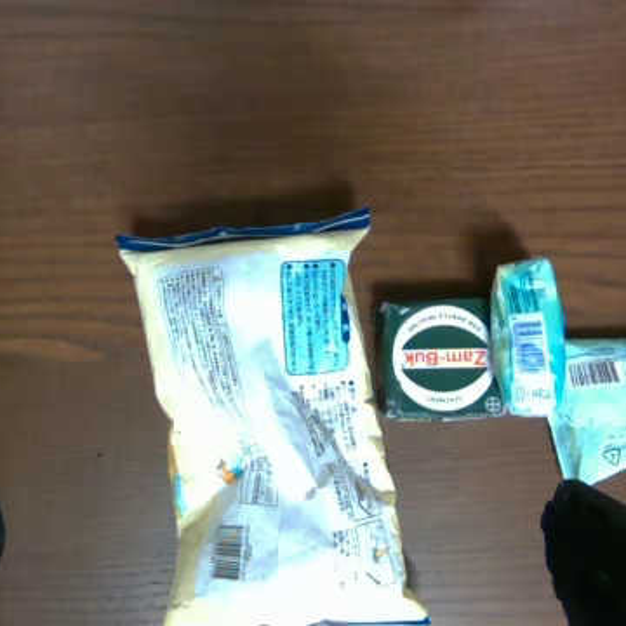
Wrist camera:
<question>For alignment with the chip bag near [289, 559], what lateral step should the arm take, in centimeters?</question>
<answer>right by 1.1 centimeters</answer>
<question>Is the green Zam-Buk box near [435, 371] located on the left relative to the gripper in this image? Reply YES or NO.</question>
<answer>NO</answer>
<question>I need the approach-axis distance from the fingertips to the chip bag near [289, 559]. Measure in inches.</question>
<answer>about 4.7 inches</answer>
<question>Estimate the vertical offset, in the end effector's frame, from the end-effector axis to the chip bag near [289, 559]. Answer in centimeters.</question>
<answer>down by 15.2 centimeters</answer>
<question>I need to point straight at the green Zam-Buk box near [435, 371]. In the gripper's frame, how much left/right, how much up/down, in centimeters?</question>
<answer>right by 8.8 centimeters / down by 8.5 centimeters</answer>
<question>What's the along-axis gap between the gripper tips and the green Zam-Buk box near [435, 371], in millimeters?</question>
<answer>about 183 millimeters</answer>
